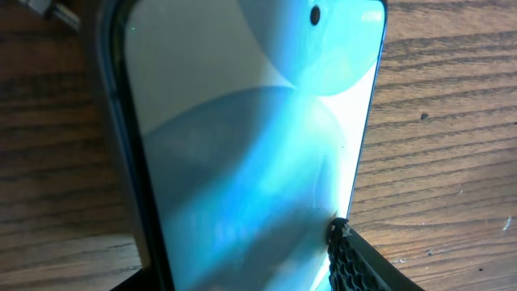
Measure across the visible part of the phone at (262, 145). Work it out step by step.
Real size ≈ 8.1 cm
Edges: (112, 145), (360, 145)
Apparent size = 360 - 112 = 248 px
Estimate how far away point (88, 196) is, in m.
0.077
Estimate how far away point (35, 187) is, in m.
0.072
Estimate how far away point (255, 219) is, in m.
0.085
